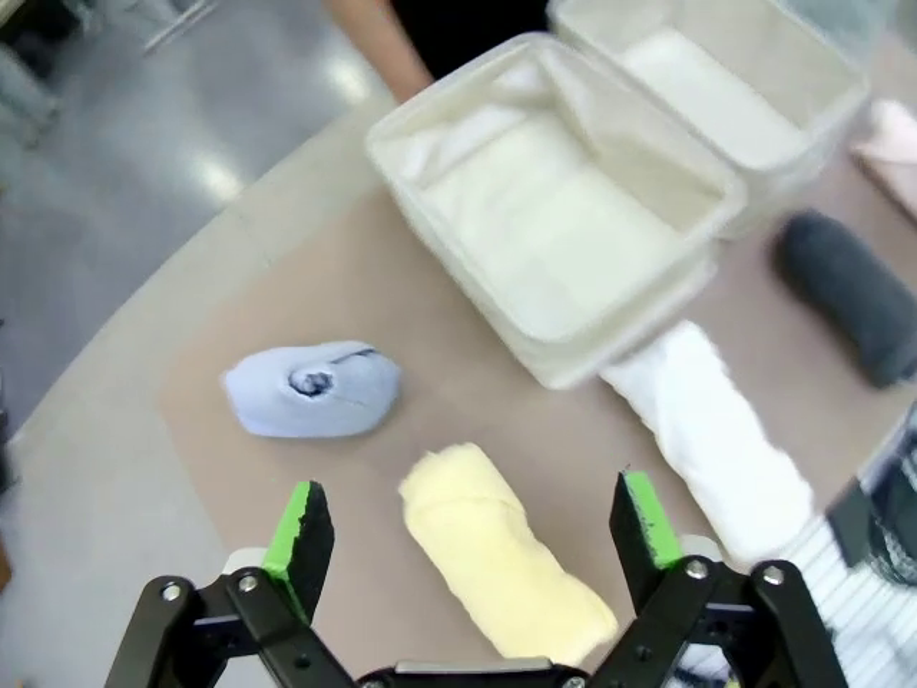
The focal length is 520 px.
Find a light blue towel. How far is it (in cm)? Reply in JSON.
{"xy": [325, 390], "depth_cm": 34.2}
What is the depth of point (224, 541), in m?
0.518
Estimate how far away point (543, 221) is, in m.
0.523
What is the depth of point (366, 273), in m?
0.559
